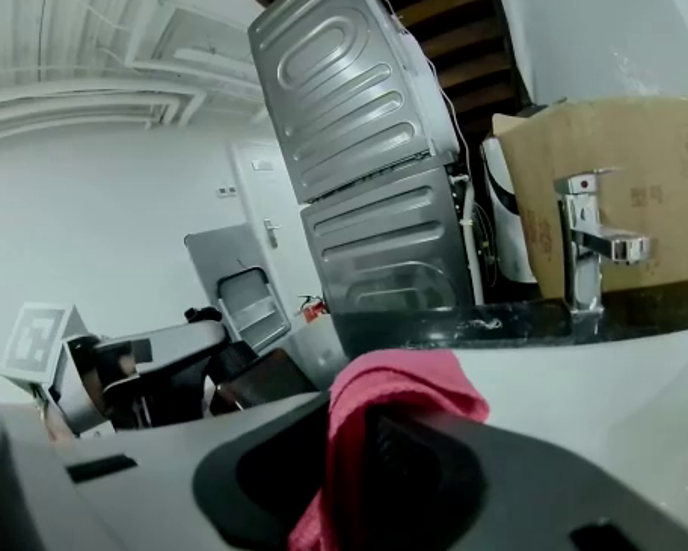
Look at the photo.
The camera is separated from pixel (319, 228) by 0.772 m.
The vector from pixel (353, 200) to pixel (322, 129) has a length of 0.249 m.
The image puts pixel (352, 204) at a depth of 0.676 m.
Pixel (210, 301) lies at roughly 1.651 m from the camera.
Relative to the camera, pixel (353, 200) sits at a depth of 0.668 m.
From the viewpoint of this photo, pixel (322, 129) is 0.642 m away.
